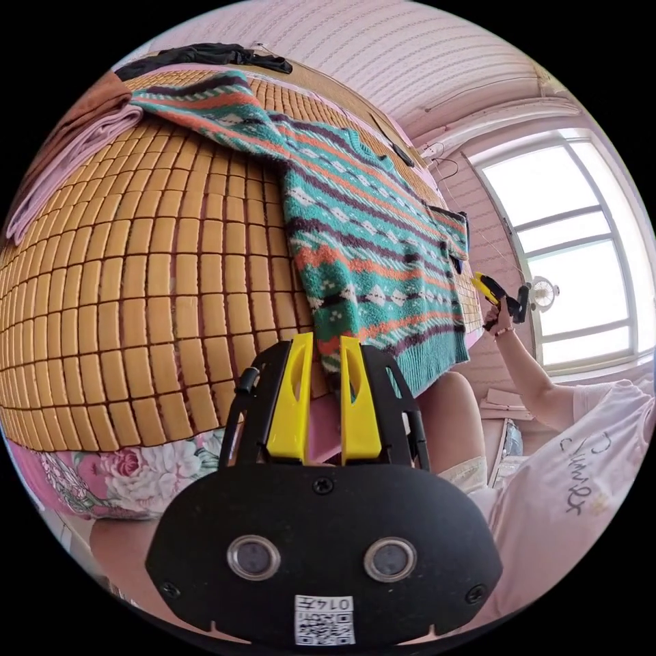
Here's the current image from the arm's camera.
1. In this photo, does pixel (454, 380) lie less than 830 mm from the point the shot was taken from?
Yes
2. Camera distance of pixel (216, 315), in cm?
16.6 cm
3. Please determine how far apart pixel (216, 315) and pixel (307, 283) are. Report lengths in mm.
102 mm
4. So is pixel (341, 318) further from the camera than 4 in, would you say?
Yes
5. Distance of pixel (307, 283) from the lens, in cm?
20.9 cm
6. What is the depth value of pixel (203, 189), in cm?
15.9 cm
